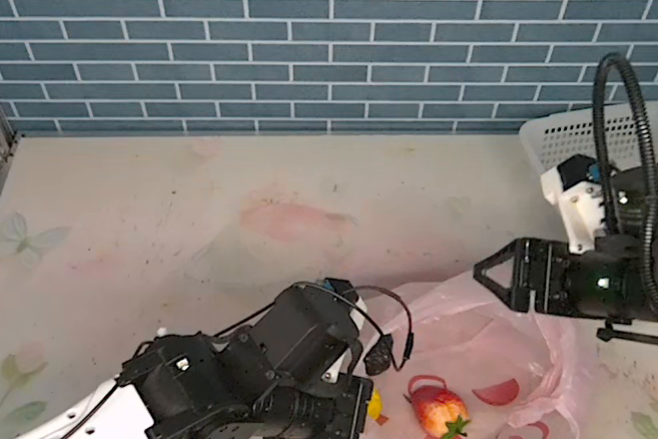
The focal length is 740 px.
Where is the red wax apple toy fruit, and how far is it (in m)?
(441, 413), 0.882 m
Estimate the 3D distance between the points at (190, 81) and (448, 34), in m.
0.416
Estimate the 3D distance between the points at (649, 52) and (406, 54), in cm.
38.5
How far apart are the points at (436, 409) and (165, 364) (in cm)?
46.6
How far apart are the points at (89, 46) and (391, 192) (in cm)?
52.3
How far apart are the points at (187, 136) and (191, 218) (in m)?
0.215
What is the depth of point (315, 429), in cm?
62.6
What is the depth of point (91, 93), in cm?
121.8
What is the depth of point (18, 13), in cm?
109.5
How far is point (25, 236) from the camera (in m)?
1.107
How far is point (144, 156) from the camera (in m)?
1.235
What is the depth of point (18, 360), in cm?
97.7
